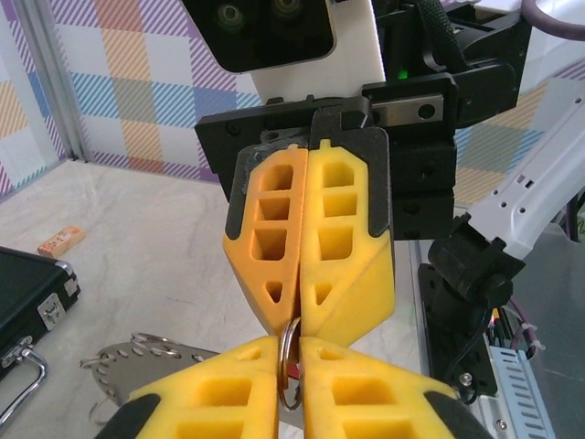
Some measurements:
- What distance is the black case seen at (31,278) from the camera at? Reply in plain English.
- The camera is 40.7 cm from the black case seen at (31,278).
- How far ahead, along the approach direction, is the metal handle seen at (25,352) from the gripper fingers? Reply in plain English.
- Close to 21.0 cm.
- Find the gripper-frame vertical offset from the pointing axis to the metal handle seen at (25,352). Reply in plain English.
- The TCP, moving up or down in the tool frame to center on the metal handle seen at (25,352), needs to go 21.9 cm down.
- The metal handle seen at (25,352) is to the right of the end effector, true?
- no
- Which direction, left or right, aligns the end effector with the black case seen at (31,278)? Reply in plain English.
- Looks like left.
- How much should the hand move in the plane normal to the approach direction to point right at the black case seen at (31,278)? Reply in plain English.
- The in-plane displacement from the gripper axis to the black case seen at (31,278) amounts to 29.3 cm left and 16.6 cm down.
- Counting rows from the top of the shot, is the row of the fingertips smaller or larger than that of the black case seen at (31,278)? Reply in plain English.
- The row number is larger for the fingertips.
